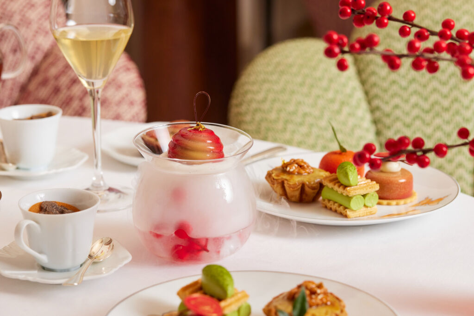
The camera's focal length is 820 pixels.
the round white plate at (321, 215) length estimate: 8 inches.
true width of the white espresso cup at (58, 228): 3 inches.
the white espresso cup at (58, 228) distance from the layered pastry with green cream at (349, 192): 11 inches.
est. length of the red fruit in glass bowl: 2 inches.
